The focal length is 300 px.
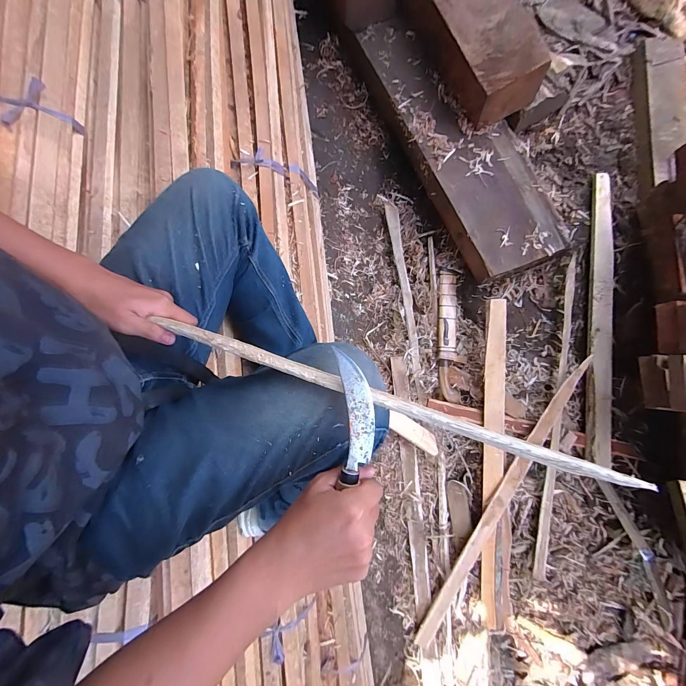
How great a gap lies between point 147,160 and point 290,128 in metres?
0.413

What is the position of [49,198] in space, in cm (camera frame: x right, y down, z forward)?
(-54.8, -26.9, 56.7)

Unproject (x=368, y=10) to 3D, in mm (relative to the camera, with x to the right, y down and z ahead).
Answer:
(87, -1140, 1041)

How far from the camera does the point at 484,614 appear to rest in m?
0.899

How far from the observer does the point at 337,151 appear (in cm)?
113.4

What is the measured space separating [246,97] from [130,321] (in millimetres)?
754

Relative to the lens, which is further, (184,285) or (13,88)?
(13,88)

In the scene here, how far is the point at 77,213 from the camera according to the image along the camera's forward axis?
0.619 metres

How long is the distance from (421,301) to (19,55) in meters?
1.098

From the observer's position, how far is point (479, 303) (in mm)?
1014

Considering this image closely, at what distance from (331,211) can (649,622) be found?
1.511m

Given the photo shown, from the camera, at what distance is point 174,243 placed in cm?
44.3

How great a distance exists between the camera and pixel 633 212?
954mm

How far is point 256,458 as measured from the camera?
12.16 inches

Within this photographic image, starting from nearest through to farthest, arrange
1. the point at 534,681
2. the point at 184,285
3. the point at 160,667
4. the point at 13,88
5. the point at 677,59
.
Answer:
1. the point at 160,667
2. the point at 184,285
3. the point at 13,88
4. the point at 534,681
5. the point at 677,59

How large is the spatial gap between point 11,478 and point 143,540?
0.161 meters

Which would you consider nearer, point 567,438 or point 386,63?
point 567,438

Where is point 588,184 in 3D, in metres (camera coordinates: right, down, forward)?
(0.803, -0.516, 0.991)

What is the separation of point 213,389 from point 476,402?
839mm

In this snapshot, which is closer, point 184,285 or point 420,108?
point 184,285

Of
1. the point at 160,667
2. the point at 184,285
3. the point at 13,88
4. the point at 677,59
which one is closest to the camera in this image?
the point at 160,667

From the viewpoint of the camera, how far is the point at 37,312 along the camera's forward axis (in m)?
0.251

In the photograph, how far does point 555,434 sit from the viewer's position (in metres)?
0.901
